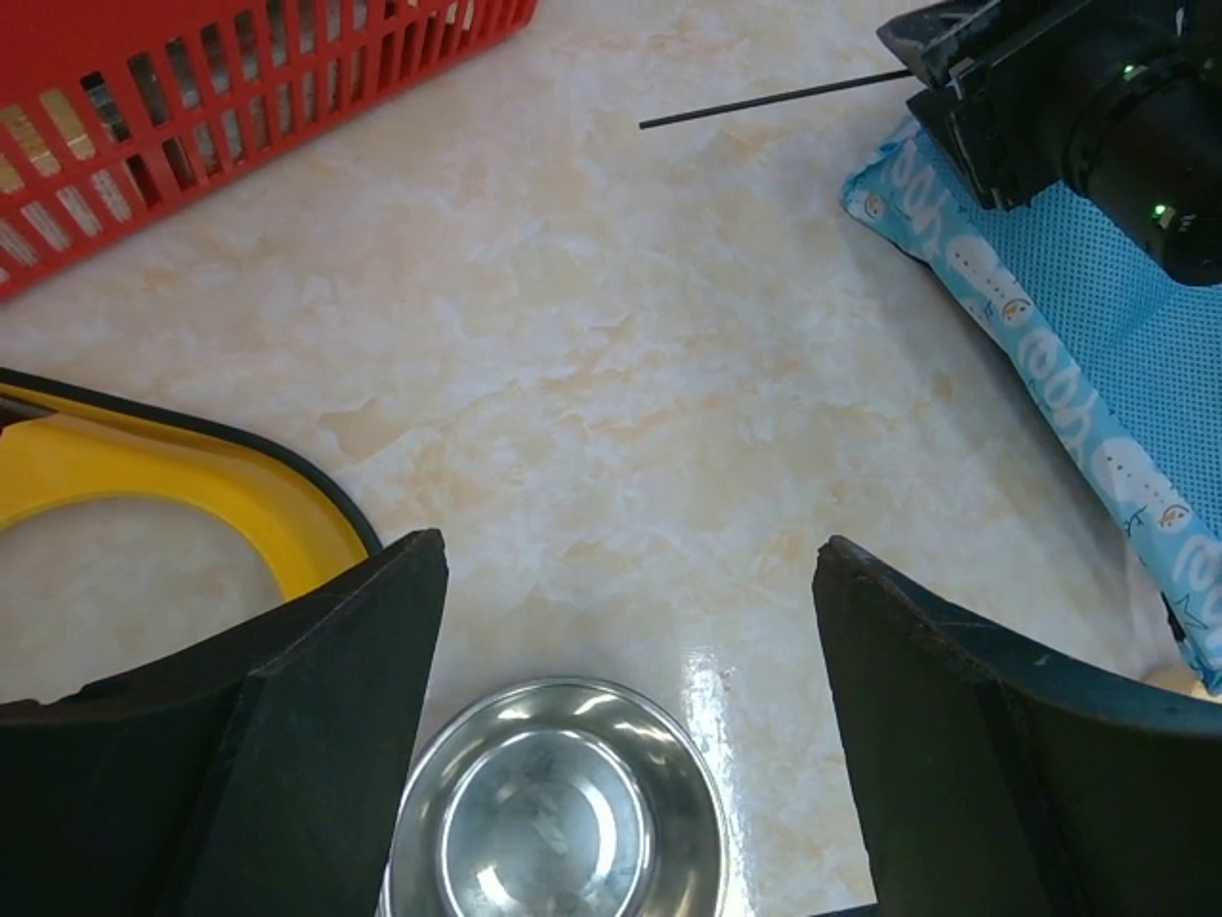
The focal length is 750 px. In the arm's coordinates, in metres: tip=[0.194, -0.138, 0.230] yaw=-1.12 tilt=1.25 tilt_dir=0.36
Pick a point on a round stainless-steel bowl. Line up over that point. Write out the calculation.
Round stainless-steel bowl: at (562, 801)
Where the gripper would land: (498, 664)
Gap right in the picture ≈ 0.033 m
Gap up in the picture ≈ -0.058 m
Picture right, in the arm's axes = (cos(yaw), sin(yaw)) = (cos(-1.12), sin(-1.12)) = (0.436, -0.900)
Picture up, in the arm's axes = (-sin(yaw), cos(yaw)) = (0.900, 0.436)
Move = gap right * picture right + gap up * picture up = 0.033 * (0.436, -0.900) + (-0.058) * (0.900, 0.436) = (-0.038, -0.055) m
New position = tip + move = (0.194, -0.138) + (-0.038, -0.055) = (0.156, -0.193) m
Length of the move = sqrt((-0.038)^2 + (-0.055)^2) = 0.067 m
Lined up before moving (within 0.02 m)? 0.067 >= 0.02, so no
